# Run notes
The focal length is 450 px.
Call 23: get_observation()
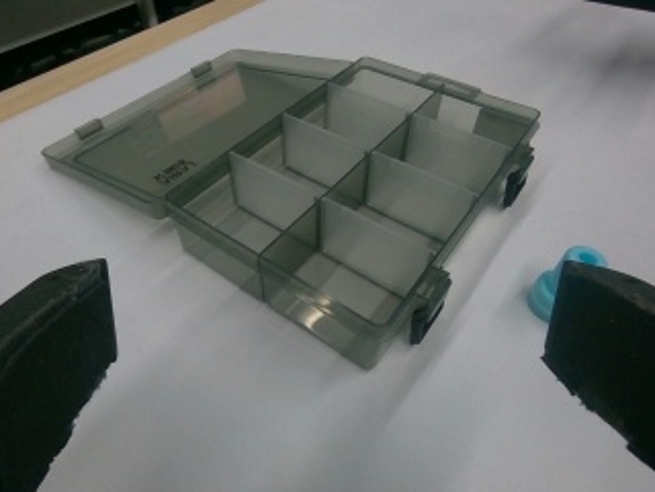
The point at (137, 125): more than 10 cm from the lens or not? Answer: Yes.
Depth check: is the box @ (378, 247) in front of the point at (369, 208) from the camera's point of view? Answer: Yes.
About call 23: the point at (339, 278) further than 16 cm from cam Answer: Yes.
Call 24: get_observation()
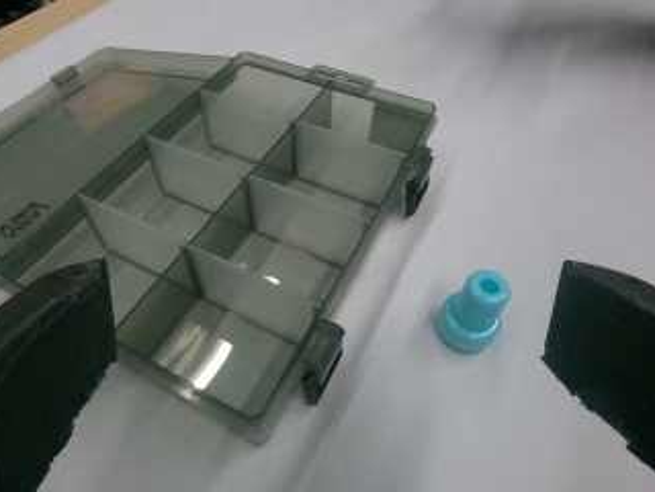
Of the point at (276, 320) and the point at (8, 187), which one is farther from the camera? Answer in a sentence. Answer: Comparing how far the point at (8, 187) and the point at (276, 320) are from the camera, the farther is the point at (8, 187).
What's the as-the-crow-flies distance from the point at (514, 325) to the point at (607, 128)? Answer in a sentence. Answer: distance from the point at (514, 325) to the point at (607, 128) is roughly 18.5 cm
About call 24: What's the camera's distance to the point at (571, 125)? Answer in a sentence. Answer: The estimated depth of the point at (571, 125) from the camera is 31.9 cm.
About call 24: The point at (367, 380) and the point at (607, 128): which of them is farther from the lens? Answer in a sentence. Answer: Comparing the point at (607, 128) and the point at (367, 380), the more distant object is the point at (607, 128).
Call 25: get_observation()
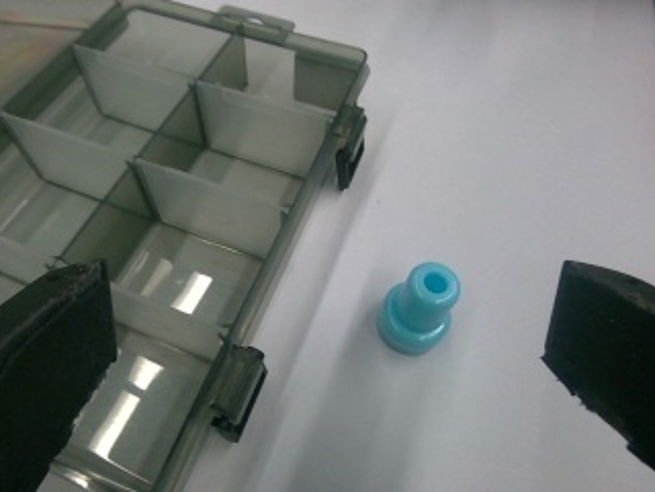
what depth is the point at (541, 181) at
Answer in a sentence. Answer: The camera sees the point at (541, 181) at a depth of 23.2 cm.
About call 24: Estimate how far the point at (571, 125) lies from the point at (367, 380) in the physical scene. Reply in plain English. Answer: Straight-line distance, the point at (367, 380) to the point at (571, 125): 23.9 cm.
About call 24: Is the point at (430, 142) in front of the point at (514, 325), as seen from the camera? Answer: No.
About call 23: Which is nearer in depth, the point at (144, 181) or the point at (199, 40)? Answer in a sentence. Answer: Of the point at (199, 40) and the point at (144, 181), the one nearer the lens is the point at (144, 181).
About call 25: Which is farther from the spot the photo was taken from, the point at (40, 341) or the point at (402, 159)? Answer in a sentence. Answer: Of the point at (40, 341) and the point at (402, 159), the one sitting further away is the point at (402, 159).
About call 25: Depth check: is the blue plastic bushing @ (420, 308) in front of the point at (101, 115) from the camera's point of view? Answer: Yes.
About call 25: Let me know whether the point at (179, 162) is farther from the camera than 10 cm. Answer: Yes.
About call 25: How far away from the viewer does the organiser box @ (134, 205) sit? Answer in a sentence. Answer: Along the camera's viewing axis, the organiser box @ (134, 205) is 17.3 cm out.
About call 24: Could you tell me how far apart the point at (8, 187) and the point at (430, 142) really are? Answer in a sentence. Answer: Measured in 3D, the distance from the point at (8, 187) to the point at (430, 142) is 26.7 cm.
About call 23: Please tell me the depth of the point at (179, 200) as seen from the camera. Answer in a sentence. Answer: The point at (179, 200) has a depth from the camera of 23.2 cm.
